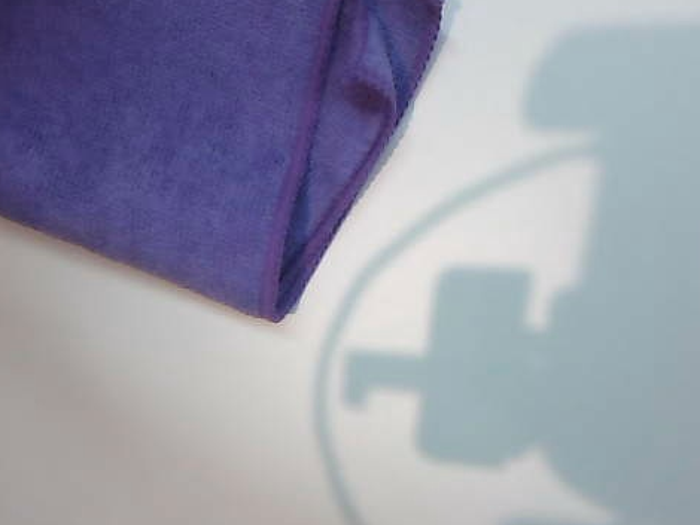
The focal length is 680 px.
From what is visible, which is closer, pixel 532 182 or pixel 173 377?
pixel 532 182

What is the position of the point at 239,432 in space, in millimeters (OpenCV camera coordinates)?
(-42, 64, 253)

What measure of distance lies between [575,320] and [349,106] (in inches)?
3.98

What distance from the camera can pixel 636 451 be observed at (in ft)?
0.706

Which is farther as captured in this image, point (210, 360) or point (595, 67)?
point (210, 360)

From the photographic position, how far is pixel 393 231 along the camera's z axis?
0.761ft

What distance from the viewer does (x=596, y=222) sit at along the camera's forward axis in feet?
0.703

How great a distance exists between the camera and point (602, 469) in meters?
0.218

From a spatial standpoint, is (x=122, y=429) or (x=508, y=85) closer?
(x=508, y=85)

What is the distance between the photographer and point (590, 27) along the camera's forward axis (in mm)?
211

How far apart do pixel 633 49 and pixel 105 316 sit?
20.8 centimetres

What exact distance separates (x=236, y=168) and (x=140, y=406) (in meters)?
0.102

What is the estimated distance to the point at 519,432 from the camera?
22.5 centimetres

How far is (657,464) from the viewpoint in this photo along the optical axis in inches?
8.42

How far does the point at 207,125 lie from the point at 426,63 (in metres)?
0.078

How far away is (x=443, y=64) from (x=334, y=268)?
7.7 cm

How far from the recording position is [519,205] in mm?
220

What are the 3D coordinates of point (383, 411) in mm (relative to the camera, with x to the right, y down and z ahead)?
(12, 53, 237)

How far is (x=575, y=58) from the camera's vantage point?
213 millimetres

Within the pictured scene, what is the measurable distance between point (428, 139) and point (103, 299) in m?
0.139

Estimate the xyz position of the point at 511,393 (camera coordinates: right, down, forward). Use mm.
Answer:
(54, 44, 225)
